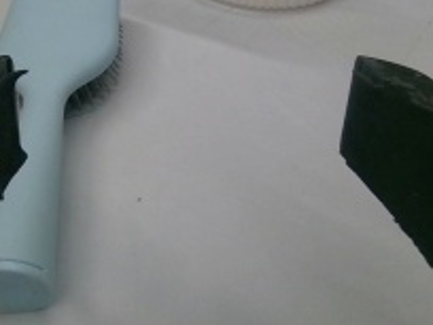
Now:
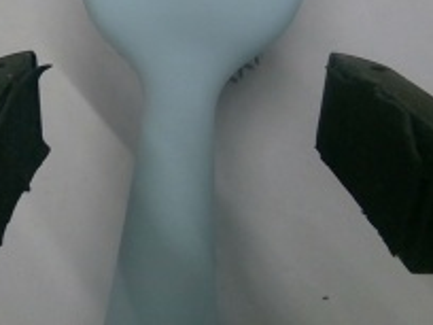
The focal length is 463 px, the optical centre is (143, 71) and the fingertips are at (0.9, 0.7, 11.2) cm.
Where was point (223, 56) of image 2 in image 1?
[67, 75]
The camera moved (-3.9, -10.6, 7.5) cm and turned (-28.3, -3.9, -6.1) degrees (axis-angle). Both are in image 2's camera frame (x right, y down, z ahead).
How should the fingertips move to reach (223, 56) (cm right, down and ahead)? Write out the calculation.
Same point in image 1: (67, 75)
Lens distortion: small
Corrected for the turn = (67, 75) rotated by (28.3, 3.9, 6.1) degrees = (105, -180)
Parallax in y = -180 - 56 = -236 px
Pixels from centre = -180 - 71 = -251 px
Depth = (focal length * move down - pixels from centre * move ahead) / parallax = (463 * (-10.6) - (-251) * 7.5) / (-236) = (-4907.8 - (-1882.5)) / (-236) = -3025.3 / (-236) = 12.8 cm
Right of the camera = (x - centre x) * depth / focal length = (223 - 143) * 12.8 / 463 = 2.2 cm
Down from the camera = (y - centre y) * depth / focal length = (56 - 71) * 12.8 / 463 = -0.4 cm
Offset = (right, down, depth) - fingertips = (2.2, -0.4, 12.8) - (0.9, 0.7, 11.2) = (1.3, -1.1, 1.6) cm
If I closed now, would that point be between the fingertips? no
